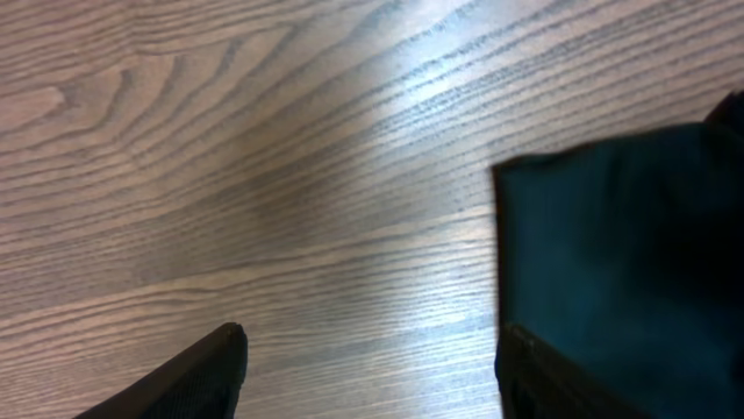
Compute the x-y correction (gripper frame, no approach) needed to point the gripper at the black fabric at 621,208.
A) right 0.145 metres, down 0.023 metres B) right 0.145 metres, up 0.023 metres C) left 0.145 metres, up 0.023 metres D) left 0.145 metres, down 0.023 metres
A) right 0.145 metres, down 0.023 metres
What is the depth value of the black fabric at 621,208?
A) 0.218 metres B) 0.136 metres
A) 0.218 metres
